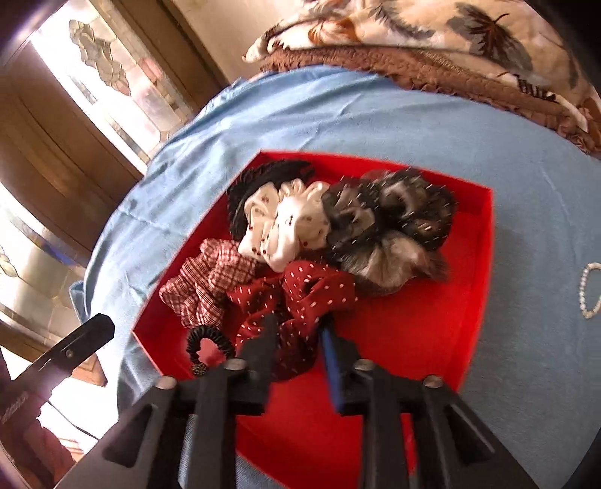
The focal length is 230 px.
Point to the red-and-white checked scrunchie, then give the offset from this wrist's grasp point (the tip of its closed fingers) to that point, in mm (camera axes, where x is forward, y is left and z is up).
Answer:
(205, 288), offset (40, 72, 14)

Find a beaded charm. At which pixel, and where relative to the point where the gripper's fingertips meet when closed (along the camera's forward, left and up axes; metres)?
[199,368], offset (0.025, 0.077, -0.048)

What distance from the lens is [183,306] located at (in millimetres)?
176

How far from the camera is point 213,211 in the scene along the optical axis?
0.212 m

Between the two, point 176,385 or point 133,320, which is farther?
point 133,320

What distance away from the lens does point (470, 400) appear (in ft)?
0.310

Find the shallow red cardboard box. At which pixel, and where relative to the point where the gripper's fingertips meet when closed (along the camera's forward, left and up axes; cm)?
(485,241), offset (-1.1, -12.8, 4.9)

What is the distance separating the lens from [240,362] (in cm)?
7.7

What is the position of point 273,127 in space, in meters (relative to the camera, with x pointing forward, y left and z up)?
(0.324, 0.037, 0.211)

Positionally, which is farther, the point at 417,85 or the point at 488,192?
the point at 417,85

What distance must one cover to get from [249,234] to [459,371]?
162mm

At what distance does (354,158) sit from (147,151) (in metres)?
0.920

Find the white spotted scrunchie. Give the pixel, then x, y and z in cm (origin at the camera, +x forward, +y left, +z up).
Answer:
(286, 230), at (14.7, 0.7, 1.9)

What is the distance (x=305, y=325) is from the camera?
11.4 cm

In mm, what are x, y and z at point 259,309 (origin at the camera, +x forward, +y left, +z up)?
(148, 24, -33)

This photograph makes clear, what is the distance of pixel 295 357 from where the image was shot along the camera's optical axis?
11.4 cm

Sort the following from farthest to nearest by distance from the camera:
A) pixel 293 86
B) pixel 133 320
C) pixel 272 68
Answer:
pixel 272 68
pixel 293 86
pixel 133 320

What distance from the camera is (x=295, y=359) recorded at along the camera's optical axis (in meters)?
0.114

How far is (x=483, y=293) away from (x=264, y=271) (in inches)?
5.95

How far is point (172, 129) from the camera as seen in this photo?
76.5 centimetres

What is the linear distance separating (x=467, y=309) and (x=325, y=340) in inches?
3.92

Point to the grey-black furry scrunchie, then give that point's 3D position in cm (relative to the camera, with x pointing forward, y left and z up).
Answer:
[391,230], at (13.4, -5.9, 1.8)
